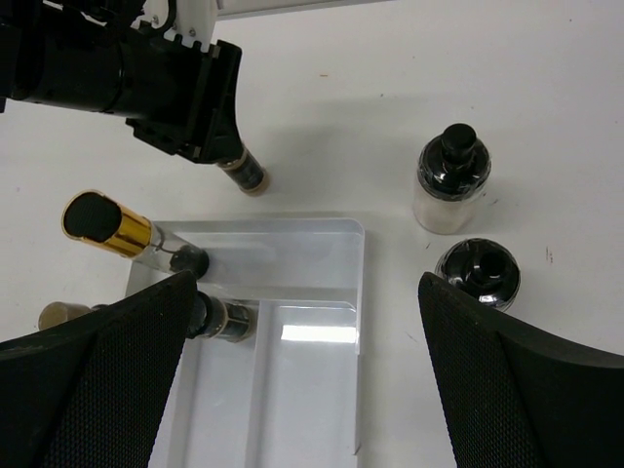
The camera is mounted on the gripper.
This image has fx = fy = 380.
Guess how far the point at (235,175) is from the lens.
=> Approximately 42.5cm.
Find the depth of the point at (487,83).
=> 45.7cm, roughly.
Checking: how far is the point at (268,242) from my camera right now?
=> 45.0cm.
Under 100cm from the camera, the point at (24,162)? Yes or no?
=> yes
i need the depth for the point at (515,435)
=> Close to 7.4cm.
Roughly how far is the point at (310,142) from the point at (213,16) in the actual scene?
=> approx 21.5cm
